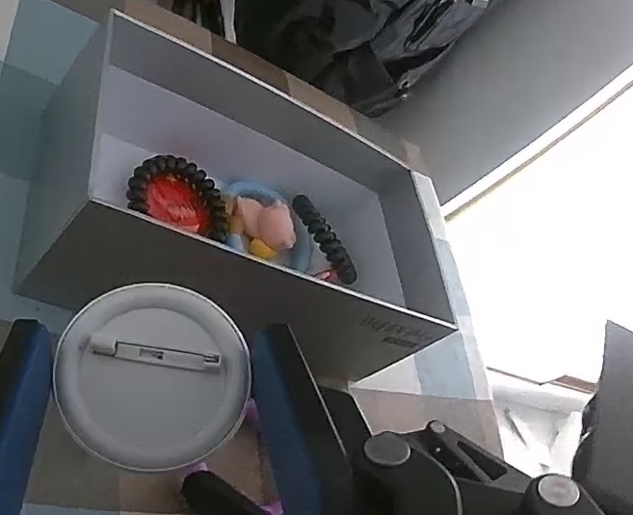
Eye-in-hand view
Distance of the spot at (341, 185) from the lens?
Close to 0.316 metres.
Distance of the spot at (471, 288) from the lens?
Close to 0.772 metres.
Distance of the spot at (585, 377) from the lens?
Close to 1.330 metres.
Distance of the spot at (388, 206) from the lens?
Close to 0.321 metres.
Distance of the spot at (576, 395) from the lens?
Close to 1.443 metres.
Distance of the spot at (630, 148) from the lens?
Close to 0.560 metres.
